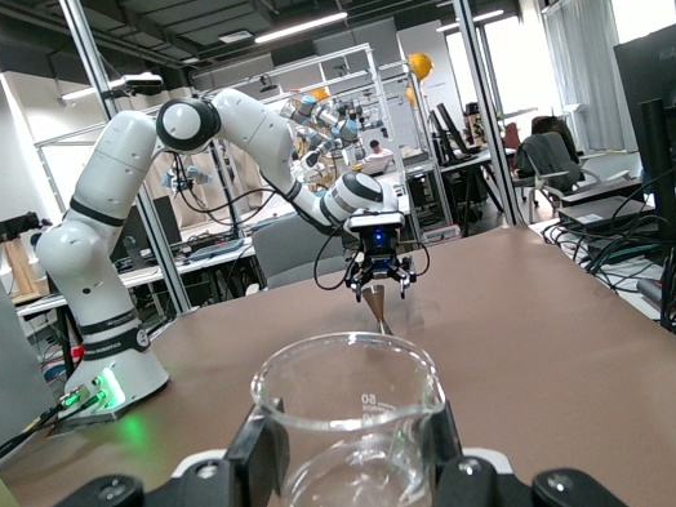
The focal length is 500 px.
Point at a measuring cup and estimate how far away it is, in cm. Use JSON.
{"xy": [359, 395], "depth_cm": 16.6}
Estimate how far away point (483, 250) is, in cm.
143.9
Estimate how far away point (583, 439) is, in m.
0.568
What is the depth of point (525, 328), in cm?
88.3
